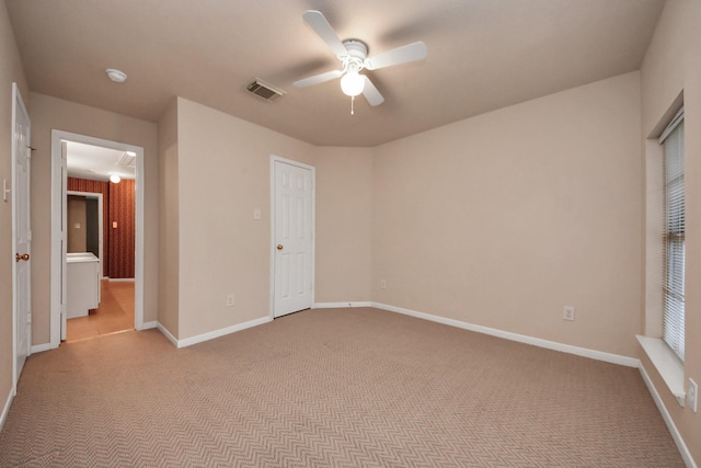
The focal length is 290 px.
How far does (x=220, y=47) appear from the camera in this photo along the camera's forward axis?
6.97 feet

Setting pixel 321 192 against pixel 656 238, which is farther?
pixel 321 192

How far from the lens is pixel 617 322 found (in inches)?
99.4

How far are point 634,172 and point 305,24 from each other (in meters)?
2.84

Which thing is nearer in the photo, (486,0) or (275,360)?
(486,0)

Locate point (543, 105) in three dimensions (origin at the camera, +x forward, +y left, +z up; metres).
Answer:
(2.88, -1.89, 1.25)

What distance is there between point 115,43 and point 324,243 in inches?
121

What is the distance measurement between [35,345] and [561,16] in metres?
4.99

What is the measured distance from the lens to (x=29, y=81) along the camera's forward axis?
2576 mm

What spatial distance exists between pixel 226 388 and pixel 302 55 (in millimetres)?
2521

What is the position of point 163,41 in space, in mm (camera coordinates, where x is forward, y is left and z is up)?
(2051, 1302, 1344)

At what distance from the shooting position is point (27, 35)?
6.50ft

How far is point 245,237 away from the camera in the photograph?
11.4ft

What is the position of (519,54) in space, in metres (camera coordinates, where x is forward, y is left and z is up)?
(2.20, -1.27, 1.35)

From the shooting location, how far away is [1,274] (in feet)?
5.46

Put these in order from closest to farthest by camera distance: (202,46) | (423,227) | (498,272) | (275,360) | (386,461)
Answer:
1. (386,461)
2. (202,46)
3. (275,360)
4. (498,272)
5. (423,227)

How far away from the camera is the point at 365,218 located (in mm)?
4484

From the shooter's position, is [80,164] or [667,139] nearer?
[667,139]

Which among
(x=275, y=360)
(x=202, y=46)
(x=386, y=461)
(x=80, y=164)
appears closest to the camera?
(x=386, y=461)

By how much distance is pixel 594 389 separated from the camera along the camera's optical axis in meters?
2.12

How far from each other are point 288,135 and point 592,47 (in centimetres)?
317

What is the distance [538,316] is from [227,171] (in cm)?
360

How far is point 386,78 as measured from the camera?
2.50m
